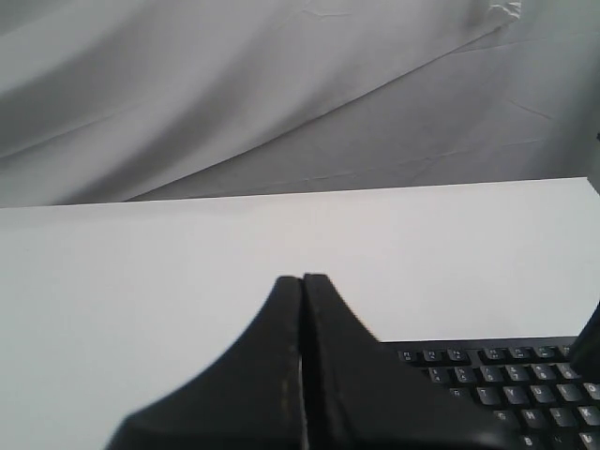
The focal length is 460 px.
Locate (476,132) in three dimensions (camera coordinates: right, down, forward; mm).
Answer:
(278, -111, 723)

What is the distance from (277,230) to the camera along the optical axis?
1.422ft

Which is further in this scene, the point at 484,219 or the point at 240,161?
the point at 240,161

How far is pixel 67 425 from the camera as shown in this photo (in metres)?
0.302

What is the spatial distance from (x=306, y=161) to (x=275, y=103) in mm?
108

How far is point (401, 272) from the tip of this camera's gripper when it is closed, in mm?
257

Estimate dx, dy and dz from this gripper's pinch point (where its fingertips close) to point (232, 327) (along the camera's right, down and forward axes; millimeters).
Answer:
(-52, 62, 232)

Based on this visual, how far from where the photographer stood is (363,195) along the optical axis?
453 mm

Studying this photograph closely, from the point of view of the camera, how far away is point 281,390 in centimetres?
6.3

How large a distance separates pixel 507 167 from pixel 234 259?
53.6cm

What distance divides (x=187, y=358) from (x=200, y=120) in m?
0.466

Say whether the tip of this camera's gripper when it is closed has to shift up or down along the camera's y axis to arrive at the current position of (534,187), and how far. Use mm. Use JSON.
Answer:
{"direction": "up", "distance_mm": 47}

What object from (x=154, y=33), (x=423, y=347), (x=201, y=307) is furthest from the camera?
(x=154, y=33)

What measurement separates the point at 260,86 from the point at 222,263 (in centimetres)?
35.7

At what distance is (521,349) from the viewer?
0.262 meters

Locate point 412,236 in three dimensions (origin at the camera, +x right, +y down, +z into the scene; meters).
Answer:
(0.097, 0.028, 0.393)

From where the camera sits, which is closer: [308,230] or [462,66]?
[308,230]

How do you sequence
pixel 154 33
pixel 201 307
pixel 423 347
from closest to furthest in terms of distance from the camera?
pixel 423 347 < pixel 201 307 < pixel 154 33

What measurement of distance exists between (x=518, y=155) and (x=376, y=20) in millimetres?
322

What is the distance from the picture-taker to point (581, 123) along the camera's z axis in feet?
2.344

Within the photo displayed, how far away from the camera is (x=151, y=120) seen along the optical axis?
729 millimetres

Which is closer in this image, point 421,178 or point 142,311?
point 142,311

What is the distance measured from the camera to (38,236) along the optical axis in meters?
0.481

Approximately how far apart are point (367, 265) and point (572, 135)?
0.531m

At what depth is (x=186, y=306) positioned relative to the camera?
0.377 metres

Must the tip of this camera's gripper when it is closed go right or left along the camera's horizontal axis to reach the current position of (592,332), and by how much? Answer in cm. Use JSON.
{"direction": "right", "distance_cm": 11.8}

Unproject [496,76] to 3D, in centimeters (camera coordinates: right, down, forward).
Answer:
(28.8, -18.6, 67.7)
